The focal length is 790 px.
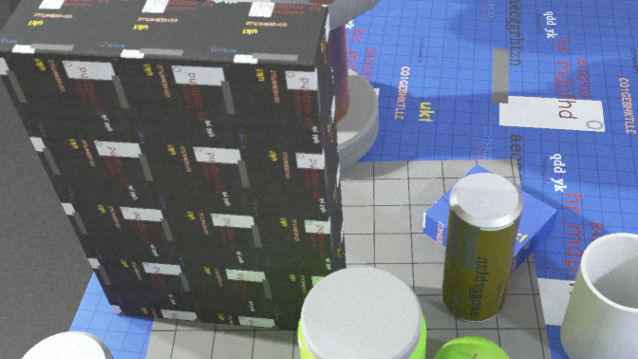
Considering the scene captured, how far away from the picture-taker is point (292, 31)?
46.6 centimetres

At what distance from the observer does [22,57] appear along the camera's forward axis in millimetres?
474

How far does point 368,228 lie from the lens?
733 millimetres

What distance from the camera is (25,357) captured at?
52.5 cm

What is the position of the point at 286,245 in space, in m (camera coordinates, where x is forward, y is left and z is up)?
(0.576, 0.024, -0.048)

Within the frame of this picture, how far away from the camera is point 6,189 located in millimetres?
1793

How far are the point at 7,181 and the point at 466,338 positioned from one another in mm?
1472

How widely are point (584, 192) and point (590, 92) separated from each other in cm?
14.3

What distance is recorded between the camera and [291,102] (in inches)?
18.47

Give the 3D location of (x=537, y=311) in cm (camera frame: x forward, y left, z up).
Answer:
(66.1, -18.4, -11.1)

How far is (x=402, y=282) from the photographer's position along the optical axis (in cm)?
52.2

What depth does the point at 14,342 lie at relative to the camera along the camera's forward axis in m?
1.521

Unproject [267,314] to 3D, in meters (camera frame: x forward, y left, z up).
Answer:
(0.652, 0.043, -0.111)

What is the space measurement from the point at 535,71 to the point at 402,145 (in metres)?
0.185

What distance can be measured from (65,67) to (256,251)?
19.4 centimetres

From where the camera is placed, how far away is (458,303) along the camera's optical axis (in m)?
0.643
